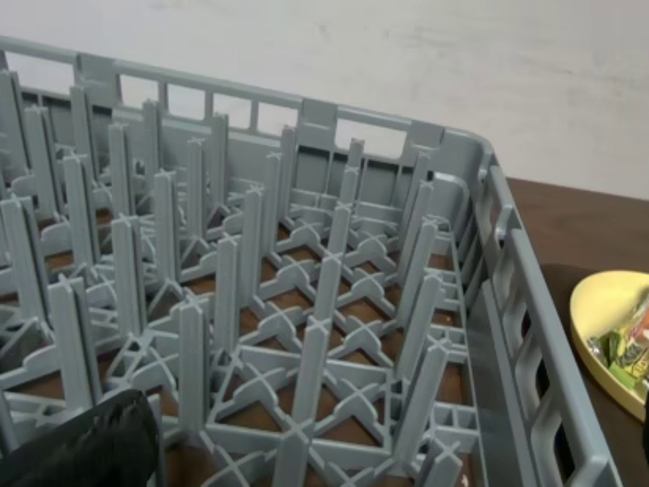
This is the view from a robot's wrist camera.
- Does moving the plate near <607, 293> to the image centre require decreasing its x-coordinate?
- yes
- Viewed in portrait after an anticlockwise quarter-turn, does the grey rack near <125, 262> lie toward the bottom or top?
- bottom
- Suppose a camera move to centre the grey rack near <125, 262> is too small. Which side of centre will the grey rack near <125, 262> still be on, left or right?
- left
